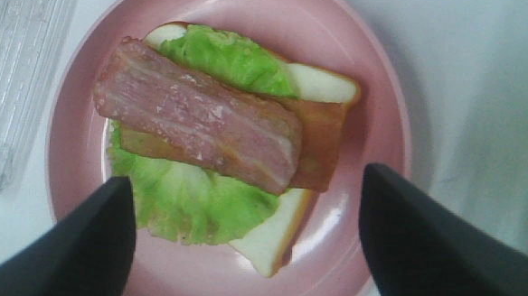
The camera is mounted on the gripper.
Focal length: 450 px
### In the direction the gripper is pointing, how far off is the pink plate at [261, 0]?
15.4 centimeters.

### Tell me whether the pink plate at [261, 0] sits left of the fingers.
nope

